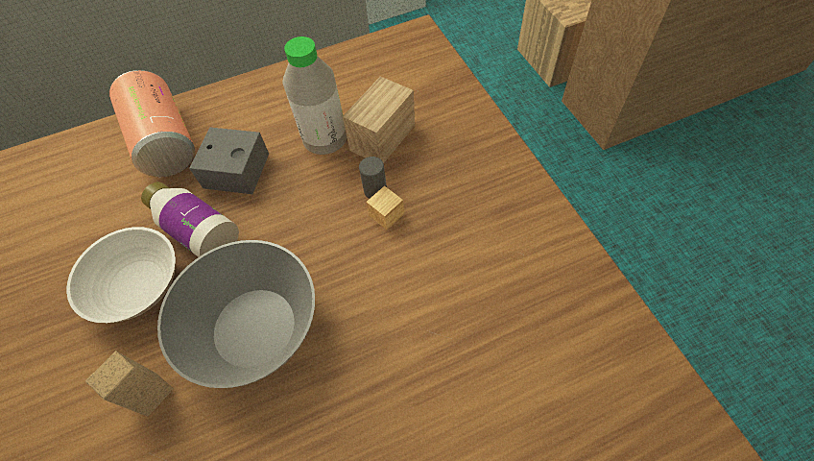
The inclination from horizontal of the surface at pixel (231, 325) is 0 deg.
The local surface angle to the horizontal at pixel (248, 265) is 58 deg.
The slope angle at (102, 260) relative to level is 54 deg.
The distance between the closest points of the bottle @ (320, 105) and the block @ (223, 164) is 4.2 cm.
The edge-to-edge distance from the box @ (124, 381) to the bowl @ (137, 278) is 4.8 cm.
